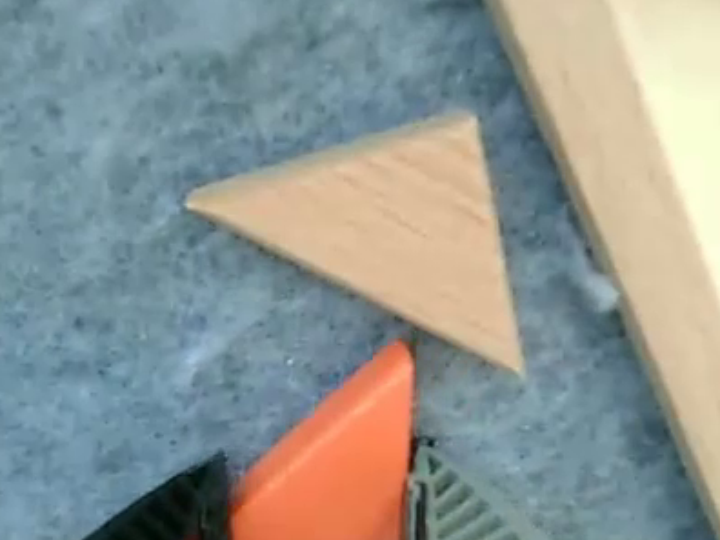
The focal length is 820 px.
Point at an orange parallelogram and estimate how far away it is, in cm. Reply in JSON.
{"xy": [319, 504], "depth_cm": 11.3}
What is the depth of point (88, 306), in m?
0.108
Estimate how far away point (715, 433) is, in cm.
10.6
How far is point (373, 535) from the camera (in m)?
0.116
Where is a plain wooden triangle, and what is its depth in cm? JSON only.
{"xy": [388, 215], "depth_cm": 9.3}
